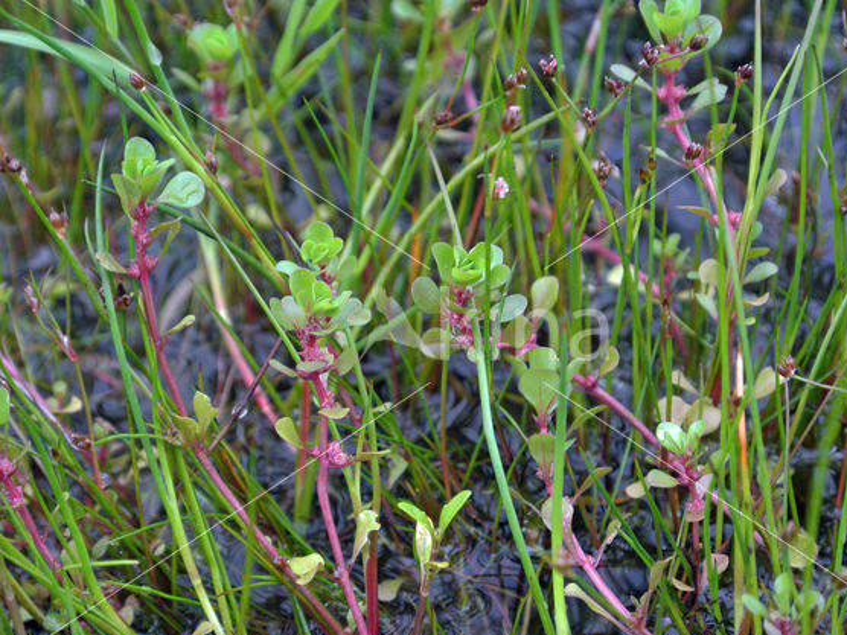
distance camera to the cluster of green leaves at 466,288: 13.9 in.
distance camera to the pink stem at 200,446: 14.1 in.
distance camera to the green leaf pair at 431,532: 13.3 in.
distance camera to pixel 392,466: 15.6 in.
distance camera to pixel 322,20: 17.9 in.
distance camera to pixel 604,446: 16.0 in.
